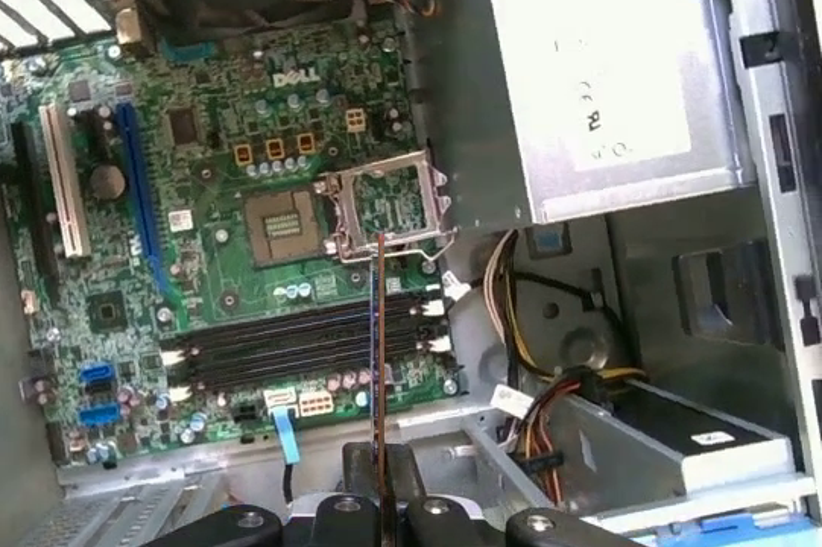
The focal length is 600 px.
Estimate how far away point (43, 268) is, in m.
0.342
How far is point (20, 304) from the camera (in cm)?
35.0
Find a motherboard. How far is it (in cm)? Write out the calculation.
Position in the image: (199, 193)
Endpoints: (17, 264), (445, 207)
Apparent span = √((445 − 17)² + (264 − 207)²) = 432 px
True span ≈ 24.8 cm
Distance from the camera = focal length × true span ÷ apparent span = 600 × 24.8 ÷ 432 = 34.4 cm
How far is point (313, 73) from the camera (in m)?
0.348
